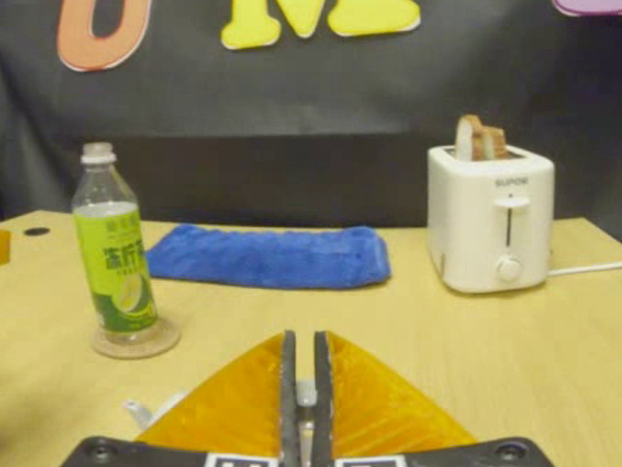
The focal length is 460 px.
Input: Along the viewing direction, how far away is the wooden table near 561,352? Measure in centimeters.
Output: 33.4 centimeters
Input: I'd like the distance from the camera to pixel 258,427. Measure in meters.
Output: 0.100 meters
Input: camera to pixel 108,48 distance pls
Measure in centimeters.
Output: 80.3 centimeters
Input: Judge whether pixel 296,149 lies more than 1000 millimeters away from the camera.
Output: no
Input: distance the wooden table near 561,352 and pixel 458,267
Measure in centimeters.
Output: 17.2 centimeters
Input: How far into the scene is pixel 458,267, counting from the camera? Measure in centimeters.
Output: 47.6 centimeters
